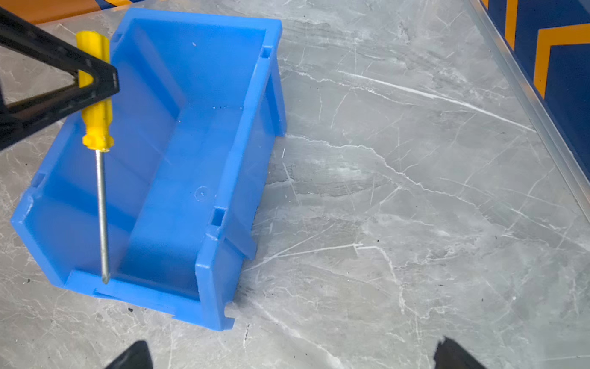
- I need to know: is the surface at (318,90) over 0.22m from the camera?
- yes
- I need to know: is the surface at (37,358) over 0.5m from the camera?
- no
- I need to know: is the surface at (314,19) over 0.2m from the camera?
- yes
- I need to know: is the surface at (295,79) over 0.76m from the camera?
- no
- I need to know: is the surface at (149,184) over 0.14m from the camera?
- yes
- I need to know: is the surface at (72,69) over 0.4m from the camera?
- no
